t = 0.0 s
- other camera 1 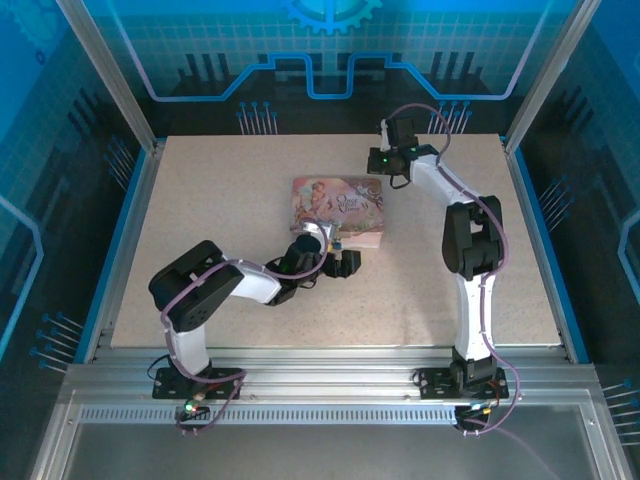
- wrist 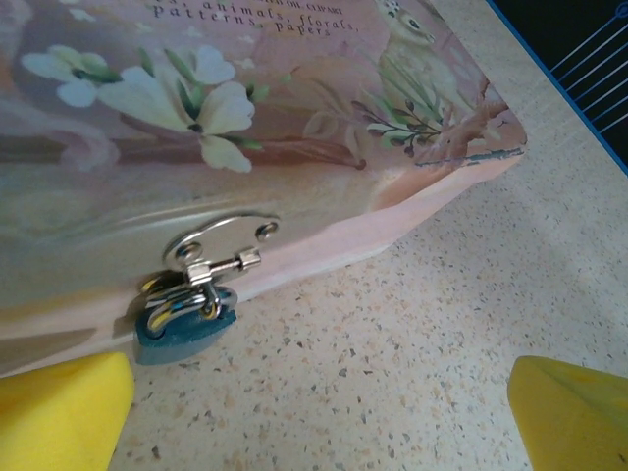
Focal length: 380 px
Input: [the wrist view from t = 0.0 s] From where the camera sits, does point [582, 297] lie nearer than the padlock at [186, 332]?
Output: no
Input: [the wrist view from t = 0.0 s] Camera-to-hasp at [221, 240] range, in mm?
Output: 71 mm
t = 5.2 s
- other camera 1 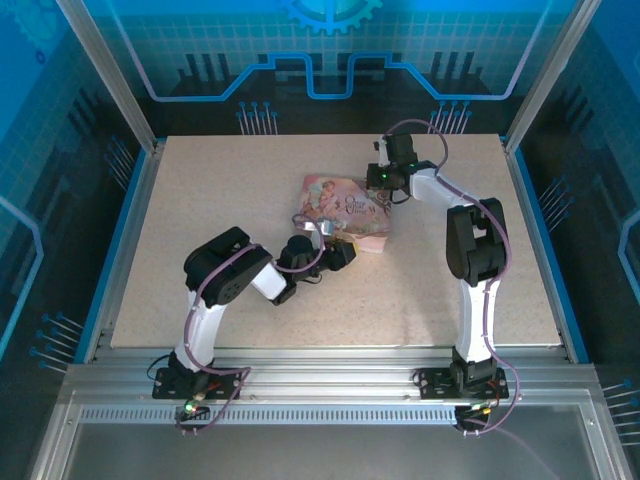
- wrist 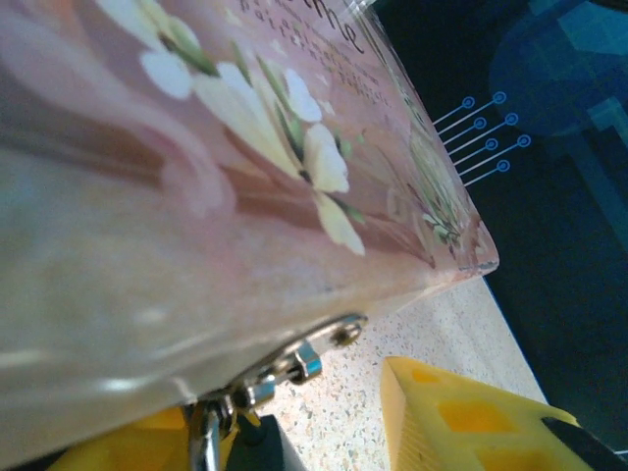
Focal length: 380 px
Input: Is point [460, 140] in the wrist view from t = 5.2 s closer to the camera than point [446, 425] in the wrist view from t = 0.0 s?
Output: no
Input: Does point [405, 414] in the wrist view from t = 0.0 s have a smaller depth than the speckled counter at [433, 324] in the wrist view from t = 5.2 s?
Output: yes
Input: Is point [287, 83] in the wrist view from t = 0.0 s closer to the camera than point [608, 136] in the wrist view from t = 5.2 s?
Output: yes
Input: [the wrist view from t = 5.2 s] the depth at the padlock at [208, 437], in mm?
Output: 58 mm
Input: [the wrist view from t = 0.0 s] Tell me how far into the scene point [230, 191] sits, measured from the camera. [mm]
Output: 64 mm
